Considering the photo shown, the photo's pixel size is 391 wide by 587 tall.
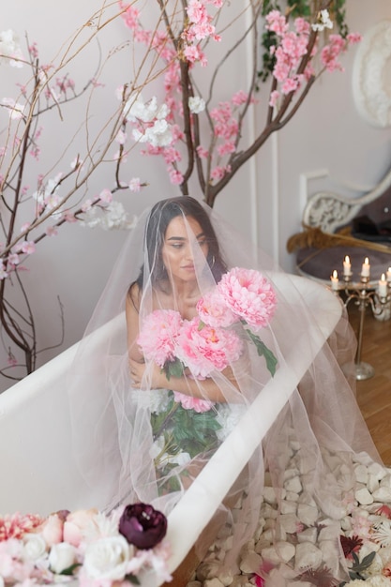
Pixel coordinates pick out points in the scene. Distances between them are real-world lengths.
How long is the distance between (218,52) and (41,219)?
1.59 m

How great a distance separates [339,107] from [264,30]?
32.5 inches

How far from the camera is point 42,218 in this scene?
1.60 meters

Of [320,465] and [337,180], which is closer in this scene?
[320,465]

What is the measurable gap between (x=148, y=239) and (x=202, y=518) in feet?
2.45

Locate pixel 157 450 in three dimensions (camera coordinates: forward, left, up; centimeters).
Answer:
(158, 10, -43)

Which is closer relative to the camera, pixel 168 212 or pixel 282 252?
pixel 168 212

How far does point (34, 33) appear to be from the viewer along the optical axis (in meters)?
2.08

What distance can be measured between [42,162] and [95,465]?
1.14 meters

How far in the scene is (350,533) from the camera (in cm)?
185

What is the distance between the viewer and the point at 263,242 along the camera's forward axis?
3.37 metres

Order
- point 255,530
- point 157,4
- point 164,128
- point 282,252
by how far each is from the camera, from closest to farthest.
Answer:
point 255,530
point 164,128
point 157,4
point 282,252

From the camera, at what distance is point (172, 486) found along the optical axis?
1.50m

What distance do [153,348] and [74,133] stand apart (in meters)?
1.11

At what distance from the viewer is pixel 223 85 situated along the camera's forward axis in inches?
112

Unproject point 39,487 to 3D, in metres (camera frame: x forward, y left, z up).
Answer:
(1.66, 0.44, -0.55)

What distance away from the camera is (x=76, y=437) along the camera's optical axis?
1717 millimetres

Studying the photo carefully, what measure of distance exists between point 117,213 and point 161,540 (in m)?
1.22

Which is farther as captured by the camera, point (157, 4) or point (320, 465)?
point (157, 4)

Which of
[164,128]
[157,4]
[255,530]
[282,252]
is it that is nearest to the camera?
[255,530]

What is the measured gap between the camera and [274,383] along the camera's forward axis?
1585mm

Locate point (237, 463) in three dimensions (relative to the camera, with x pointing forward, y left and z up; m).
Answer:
(1.35, -0.10, -0.39)

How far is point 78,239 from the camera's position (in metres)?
2.41
